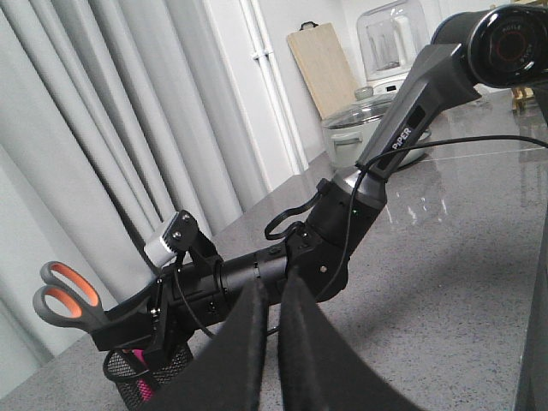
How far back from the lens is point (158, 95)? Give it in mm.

Approximately 894 millimeters.

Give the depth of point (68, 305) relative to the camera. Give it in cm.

Approximately 39.8 centimeters.

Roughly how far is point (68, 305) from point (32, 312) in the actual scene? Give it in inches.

Approximately 13.4 inches.

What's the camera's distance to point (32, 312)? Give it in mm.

Approximately 669 millimeters.

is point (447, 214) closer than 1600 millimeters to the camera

Yes.

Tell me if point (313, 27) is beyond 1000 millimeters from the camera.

Yes.

